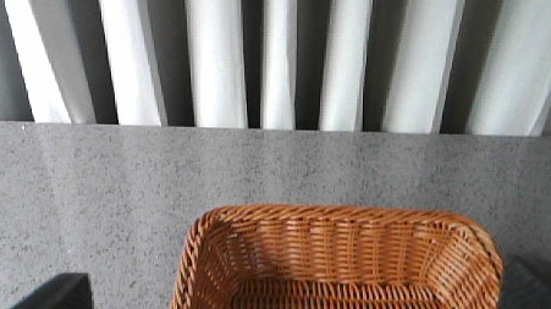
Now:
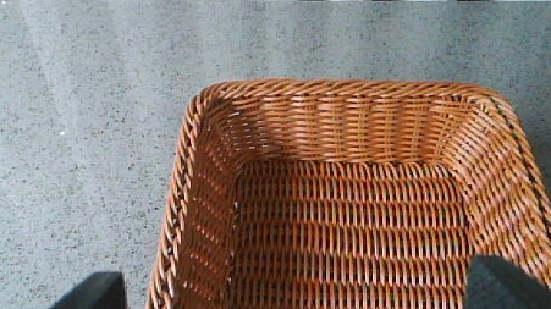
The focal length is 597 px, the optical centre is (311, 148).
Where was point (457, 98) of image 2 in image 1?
[439, 225]
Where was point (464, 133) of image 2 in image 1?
[447, 258]
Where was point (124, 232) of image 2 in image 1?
out of view
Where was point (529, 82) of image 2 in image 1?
[507, 209]
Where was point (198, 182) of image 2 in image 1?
[197, 300]
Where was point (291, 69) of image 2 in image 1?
[286, 192]
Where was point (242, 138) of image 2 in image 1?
[239, 258]
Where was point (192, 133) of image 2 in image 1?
[193, 254]
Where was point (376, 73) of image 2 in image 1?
[365, 198]
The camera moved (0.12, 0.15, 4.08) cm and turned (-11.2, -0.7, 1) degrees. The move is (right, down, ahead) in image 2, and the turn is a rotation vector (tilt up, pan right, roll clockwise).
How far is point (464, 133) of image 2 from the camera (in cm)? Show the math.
In image 1: (447, 258)
Lens distortion: small
Without the rotation = (447, 258) rotated by (11.2, 0.7, -1) degrees = (453, 138)
Parallax in x = 453 - 464 = -11 px
Pixels from centre = 453 - 311 = 142 px
Depth = (focal length * move right - pixels from centre * move ahead) / parallax = (597 * 0.12 - 142 * 4.08) / (-11) = (71.64 - 579.36) / (-11) = -507.72 / (-11) = 46.2 cm
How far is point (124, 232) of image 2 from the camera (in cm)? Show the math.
In image 1: out of view, so can't triangulate
Depth: about 44.3 cm
